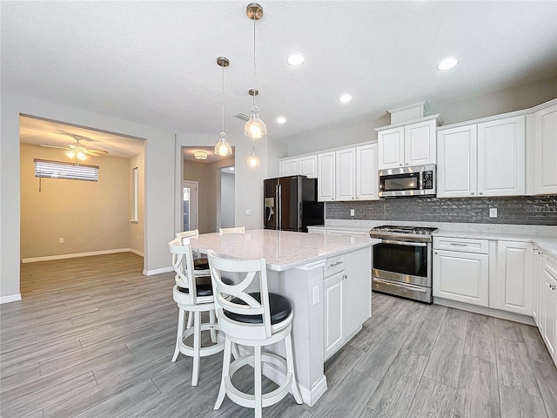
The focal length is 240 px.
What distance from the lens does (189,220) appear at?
765 centimetres

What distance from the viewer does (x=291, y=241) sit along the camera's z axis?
2205mm

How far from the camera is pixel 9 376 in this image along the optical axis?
1766 millimetres

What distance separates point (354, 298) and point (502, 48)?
2.73m

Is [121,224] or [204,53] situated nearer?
[204,53]

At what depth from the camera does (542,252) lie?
2.11 metres

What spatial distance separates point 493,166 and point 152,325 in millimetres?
4320

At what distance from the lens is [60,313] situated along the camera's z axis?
283 centimetres

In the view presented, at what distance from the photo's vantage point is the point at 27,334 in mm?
2354

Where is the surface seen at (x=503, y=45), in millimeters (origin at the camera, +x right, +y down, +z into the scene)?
(2090, -1516, 2207)

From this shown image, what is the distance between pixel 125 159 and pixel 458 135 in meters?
7.95

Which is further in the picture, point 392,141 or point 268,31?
point 392,141

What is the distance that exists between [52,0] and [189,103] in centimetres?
175

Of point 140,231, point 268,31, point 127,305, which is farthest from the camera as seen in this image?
point 140,231

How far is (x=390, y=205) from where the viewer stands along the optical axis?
4.01m

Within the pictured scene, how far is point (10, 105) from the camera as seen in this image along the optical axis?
10.6 ft

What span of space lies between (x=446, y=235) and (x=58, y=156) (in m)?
8.30

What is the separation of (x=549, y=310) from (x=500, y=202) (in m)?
1.61

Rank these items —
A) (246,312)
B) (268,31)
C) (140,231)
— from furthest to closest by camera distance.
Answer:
(140,231), (268,31), (246,312)

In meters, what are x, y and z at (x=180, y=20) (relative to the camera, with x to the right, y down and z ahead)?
(-0.79, -1.53, 1.93)

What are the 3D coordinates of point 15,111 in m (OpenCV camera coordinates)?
(-3.63, -1.34, 3.28)

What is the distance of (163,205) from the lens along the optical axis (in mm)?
4750

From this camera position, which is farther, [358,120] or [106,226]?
[106,226]
